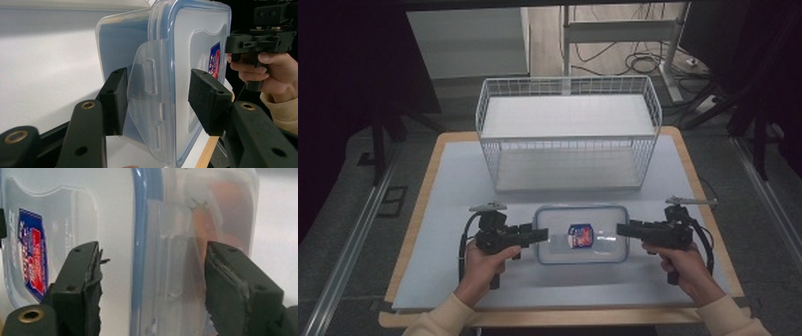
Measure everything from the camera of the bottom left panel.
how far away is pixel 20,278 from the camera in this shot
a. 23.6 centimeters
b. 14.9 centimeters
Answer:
a
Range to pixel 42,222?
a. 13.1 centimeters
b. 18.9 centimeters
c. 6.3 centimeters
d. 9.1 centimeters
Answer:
b
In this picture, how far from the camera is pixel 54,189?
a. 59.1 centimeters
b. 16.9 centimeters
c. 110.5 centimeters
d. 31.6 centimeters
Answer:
b
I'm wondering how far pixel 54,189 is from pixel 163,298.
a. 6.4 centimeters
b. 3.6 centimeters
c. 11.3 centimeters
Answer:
c
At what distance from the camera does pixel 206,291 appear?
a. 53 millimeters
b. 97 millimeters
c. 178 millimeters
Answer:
b
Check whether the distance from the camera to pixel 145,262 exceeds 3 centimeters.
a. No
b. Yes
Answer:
b
